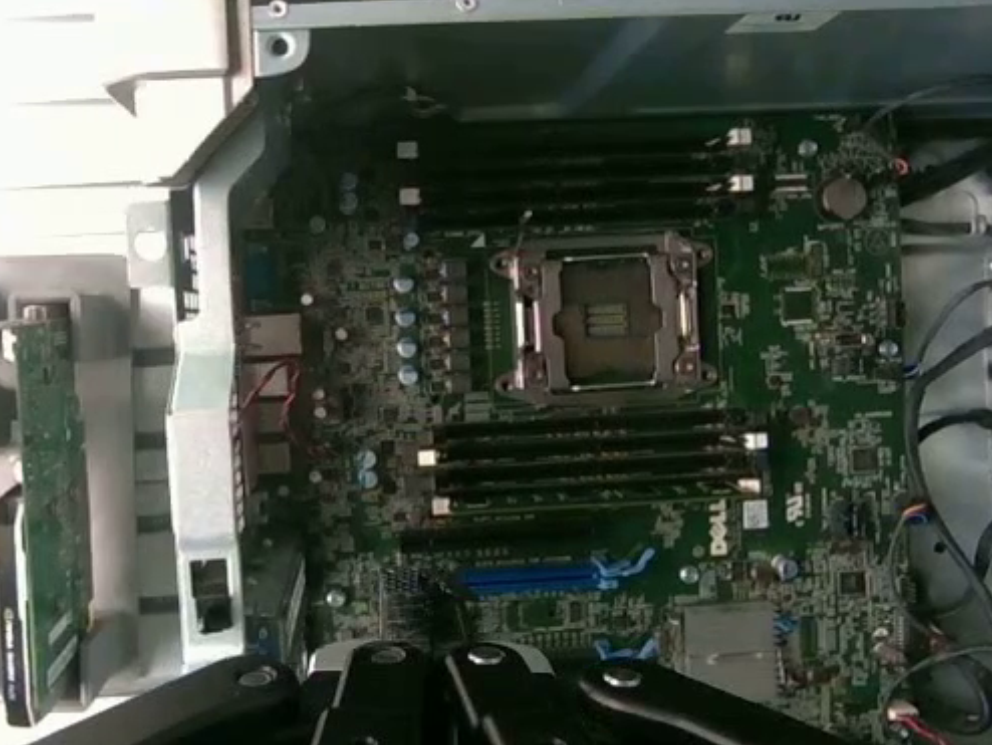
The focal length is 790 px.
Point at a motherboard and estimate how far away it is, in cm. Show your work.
Position in the image: (585, 422)
Opposite edges: (254, 426), (902, 426)
Size in the image = 902 - 254 = 648 px
Physical size ≈ 30.2 cm
Distance from the camera = focal length · physical size / size in the image = 790 · 30.2 / 648 = 36.8 cm
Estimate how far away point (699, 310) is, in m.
0.363
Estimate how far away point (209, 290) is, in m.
0.222
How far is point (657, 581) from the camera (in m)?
0.367
